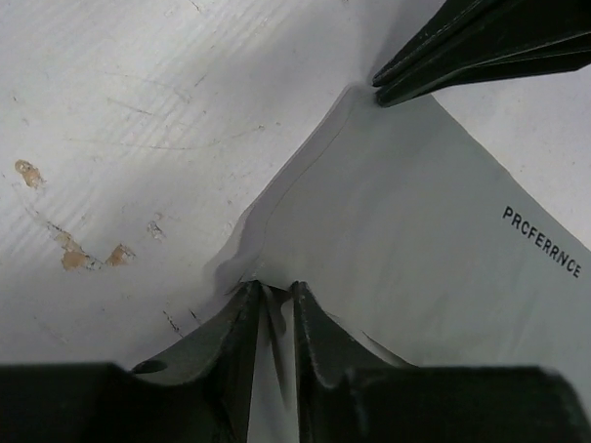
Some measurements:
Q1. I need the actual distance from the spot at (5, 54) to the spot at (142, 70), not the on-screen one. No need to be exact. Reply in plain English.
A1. My estimate is 4cm.

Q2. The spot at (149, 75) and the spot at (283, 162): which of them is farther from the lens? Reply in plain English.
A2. The spot at (283, 162) sits farther back.

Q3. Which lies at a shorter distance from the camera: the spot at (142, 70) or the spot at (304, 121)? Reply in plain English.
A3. The spot at (142, 70) is closer to the camera.

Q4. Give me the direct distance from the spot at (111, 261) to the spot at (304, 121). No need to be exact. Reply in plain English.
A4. They're about 9cm apart.

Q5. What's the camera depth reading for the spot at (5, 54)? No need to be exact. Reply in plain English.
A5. Somewhere near 11cm.

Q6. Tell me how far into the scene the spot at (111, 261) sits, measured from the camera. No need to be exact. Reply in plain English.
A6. Maybe 13cm.

